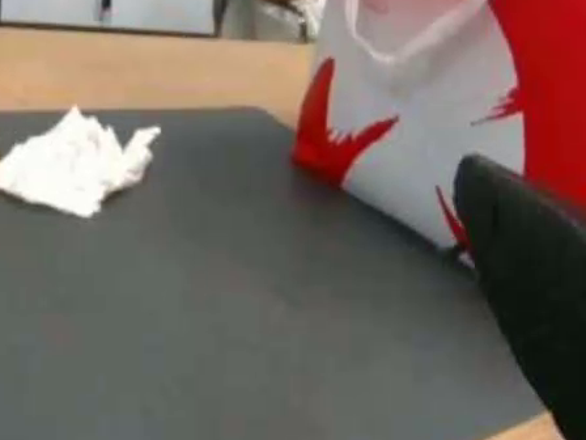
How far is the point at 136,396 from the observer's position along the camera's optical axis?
11.61 inches

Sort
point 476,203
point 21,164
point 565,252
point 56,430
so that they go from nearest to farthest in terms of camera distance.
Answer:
point 565,252 < point 476,203 < point 56,430 < point 21,164

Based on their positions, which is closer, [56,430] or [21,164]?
[56,430]

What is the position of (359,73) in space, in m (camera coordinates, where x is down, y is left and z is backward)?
(-0.085, -0.048, -0.508)

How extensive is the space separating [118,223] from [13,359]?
5.54 inches

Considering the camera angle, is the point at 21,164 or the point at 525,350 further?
the point at 21,164

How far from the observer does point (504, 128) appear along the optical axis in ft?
1.395

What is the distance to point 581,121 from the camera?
1.319 feet

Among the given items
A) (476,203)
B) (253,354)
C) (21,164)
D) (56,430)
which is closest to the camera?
(476,203)

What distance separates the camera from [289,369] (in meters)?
0.348

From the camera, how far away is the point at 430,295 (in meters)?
0.457

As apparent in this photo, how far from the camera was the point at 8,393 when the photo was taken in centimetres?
26.9

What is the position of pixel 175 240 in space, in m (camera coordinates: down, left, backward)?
(0.010, 0.079, -0.421)

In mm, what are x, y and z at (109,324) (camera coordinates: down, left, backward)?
(42, 98, -330)

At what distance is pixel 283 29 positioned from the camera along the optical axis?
2.178 meters

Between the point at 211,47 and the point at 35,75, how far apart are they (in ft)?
1.051

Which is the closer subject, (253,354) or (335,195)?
(253,354)

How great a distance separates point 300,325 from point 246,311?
3.2 cm

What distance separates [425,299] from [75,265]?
233 millimetres

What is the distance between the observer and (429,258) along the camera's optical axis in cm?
50.5

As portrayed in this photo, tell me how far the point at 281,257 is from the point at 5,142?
0.737ft

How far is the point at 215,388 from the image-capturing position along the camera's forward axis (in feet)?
1.043

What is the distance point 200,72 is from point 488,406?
1.609ft
